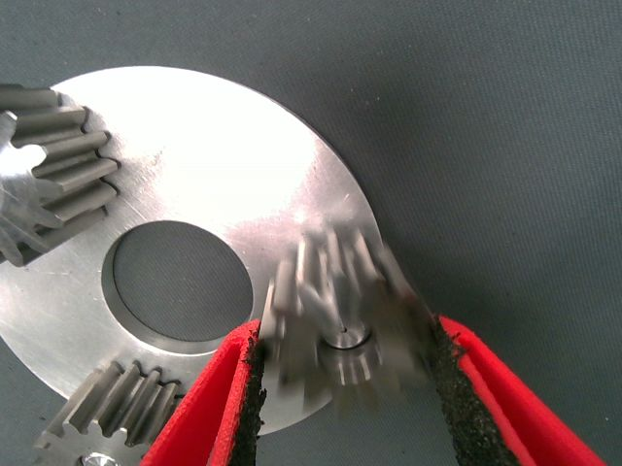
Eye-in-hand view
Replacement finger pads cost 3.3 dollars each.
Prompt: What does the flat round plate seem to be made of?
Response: Shiny metal

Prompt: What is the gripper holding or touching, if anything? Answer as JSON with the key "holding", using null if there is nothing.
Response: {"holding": "gear"}

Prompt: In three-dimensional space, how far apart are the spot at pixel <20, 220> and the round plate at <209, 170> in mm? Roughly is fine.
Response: 47mm

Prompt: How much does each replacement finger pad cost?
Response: 3.3 dollars

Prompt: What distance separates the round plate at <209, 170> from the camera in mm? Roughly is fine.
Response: 108mm

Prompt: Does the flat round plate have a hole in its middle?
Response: Yes, there is a round hole in the middle of the plate.

